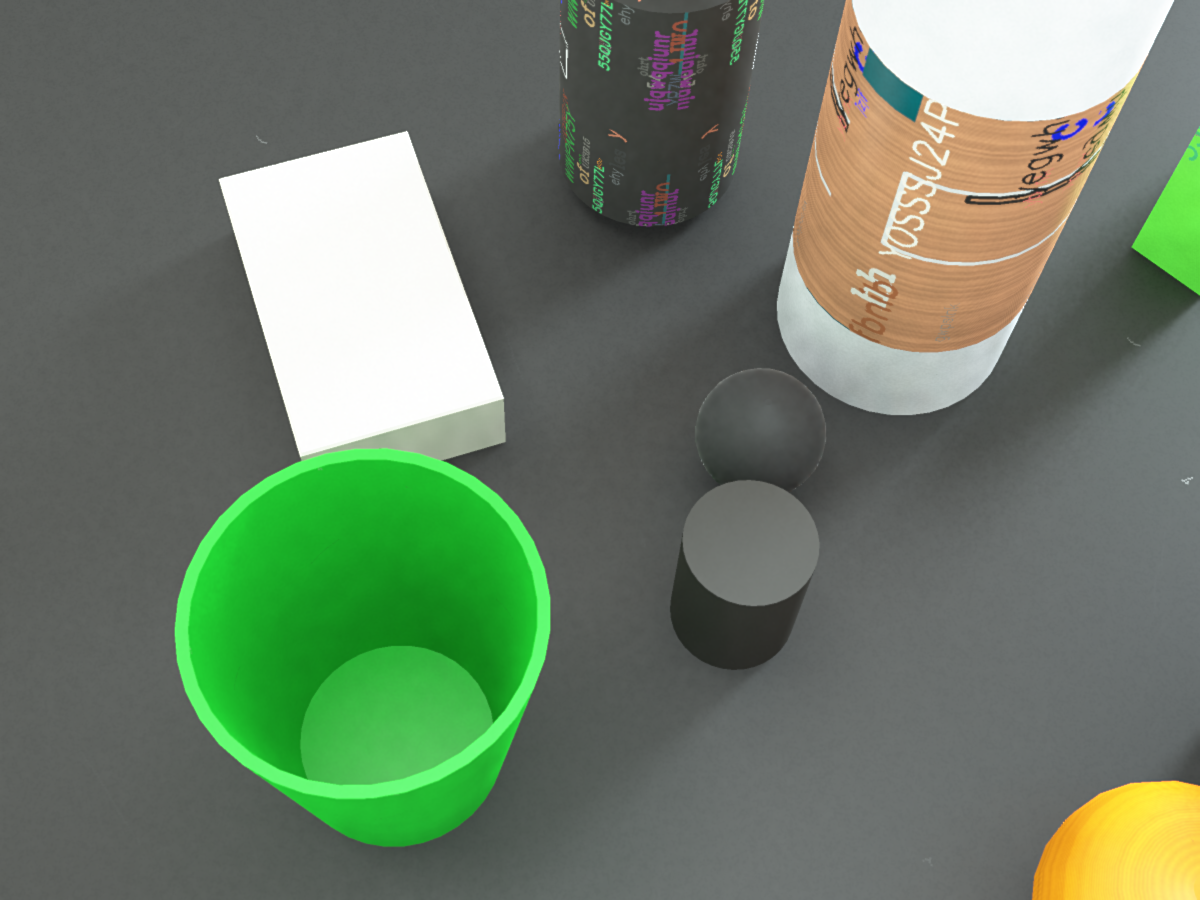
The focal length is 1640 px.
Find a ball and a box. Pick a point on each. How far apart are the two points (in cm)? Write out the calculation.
Ball: pixel (761, 429), depth ≈ 48.1 cm
Box: pixel (364, 304), depth ≈ 50.6 cm
Difference in the image plane ≈ 12.6 cm
Depth difference = 50.6 - 48.1 = 2.5 cm
Distance = sqrt(difference in the image plane^2 + depth difference^2) = sqrt(12.6^2 + 2.5^2) = 12.8 cm
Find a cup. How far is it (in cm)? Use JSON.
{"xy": [367, 639], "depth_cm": 47.7}
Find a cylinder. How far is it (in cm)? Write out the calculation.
Location: (742, 573)
Opposite edges: (679, 554), (804, 595)
Size in the image = sqrt((804 - 679)^2 + (595 - 554)^2) = 132 px
True size ≈ 3.6 cm
Distance from the camera = focal length * true size / size in the image = 1640 * 3.6 / 132 = 44.7 cm
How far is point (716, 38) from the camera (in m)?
0.47
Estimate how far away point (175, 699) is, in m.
0.48
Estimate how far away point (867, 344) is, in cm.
49.6
